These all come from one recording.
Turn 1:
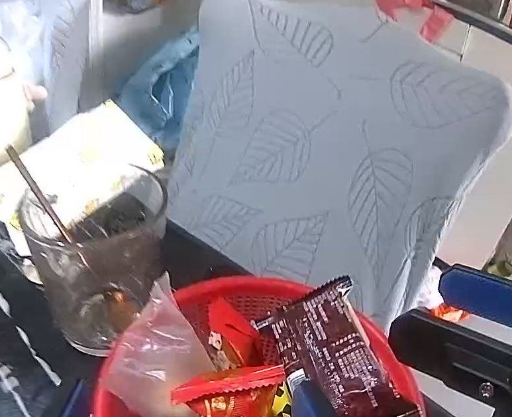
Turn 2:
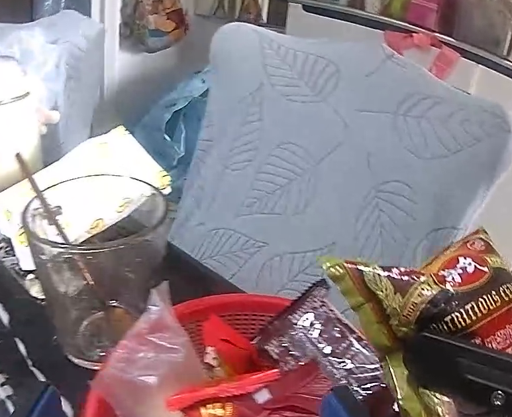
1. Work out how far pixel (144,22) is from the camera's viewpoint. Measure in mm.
approx. 1747 millimeters
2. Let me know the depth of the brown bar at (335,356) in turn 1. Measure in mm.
approx. 197 millimeters
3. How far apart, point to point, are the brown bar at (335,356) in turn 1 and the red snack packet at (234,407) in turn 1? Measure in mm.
approx. 61 millimeters
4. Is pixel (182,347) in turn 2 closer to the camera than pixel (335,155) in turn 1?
yes
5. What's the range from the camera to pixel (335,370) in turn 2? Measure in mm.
approx. 189 millimeters
